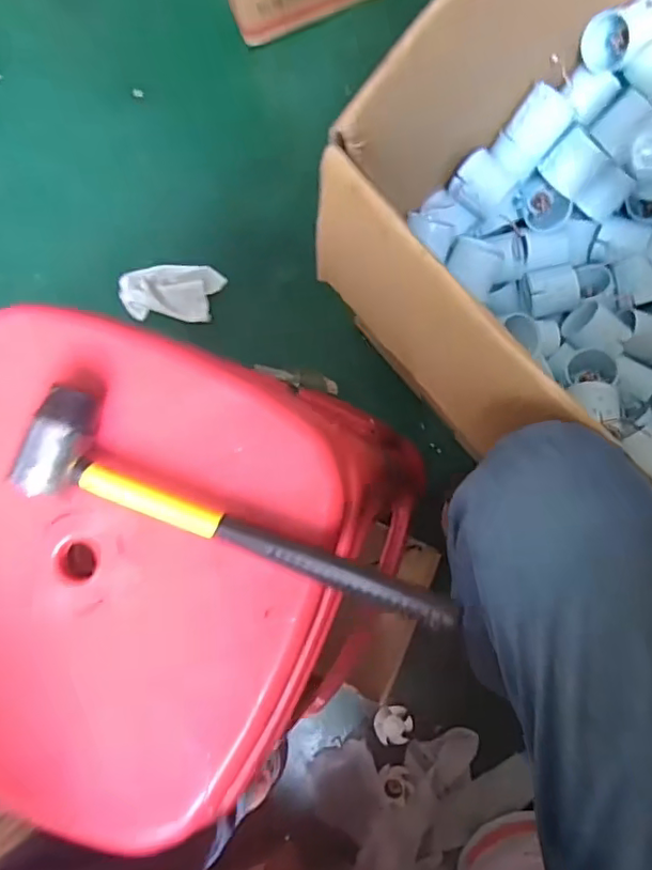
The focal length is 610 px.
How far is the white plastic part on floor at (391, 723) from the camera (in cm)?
73.5
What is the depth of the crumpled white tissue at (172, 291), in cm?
82.2
